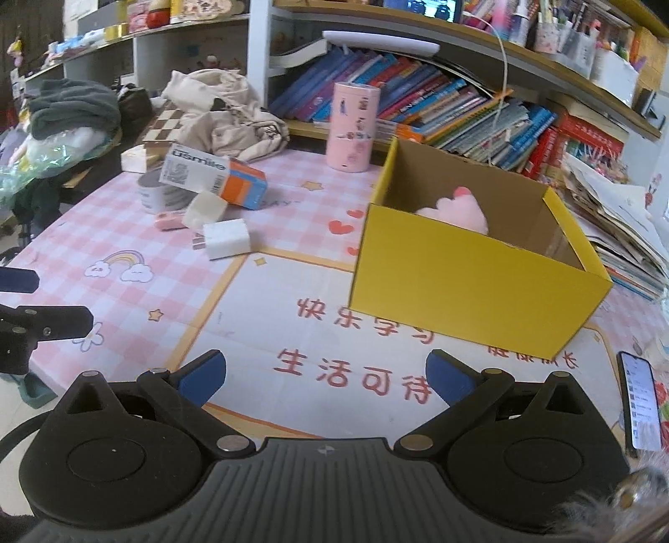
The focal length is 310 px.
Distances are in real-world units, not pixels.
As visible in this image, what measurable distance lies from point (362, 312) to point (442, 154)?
0.778 feet

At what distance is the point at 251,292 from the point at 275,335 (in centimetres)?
5.8

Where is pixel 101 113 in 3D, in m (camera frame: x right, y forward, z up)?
(-0.444, 0.444, 0.332)

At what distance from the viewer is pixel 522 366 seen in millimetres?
262

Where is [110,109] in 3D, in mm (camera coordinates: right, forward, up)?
(-434, 458, 345)

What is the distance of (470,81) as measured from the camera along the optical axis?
49.5 centimetres

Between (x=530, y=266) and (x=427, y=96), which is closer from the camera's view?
(x=530, y=266)

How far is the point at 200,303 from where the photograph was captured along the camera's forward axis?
0.29 m

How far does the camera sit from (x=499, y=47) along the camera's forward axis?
1.282 feet

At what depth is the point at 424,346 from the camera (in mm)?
276

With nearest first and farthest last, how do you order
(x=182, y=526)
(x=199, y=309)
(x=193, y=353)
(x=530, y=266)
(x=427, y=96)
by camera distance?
1. (x=182, y=526)
2. (x=530, y=266)
3. (x=193, y=353)
4. (x=199, y=309)
5. (x=427, y=96)

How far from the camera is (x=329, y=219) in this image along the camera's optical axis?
42.0 cm

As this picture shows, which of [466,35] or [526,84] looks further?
[526,84]

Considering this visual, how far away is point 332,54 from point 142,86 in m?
0.54

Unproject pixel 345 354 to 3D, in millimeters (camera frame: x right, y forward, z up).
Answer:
(20, 263, -65)

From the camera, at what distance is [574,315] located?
0.22 metres

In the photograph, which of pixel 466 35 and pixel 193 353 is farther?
pixel 466 35

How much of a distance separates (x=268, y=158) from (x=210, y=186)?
0.740 feet

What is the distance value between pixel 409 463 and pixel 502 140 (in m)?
0.72

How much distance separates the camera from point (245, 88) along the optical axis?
523mm

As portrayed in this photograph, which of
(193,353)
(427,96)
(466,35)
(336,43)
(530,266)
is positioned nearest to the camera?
(530,266)

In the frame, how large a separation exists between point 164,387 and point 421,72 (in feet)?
2.24

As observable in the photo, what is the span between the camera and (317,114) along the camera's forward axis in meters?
0.63
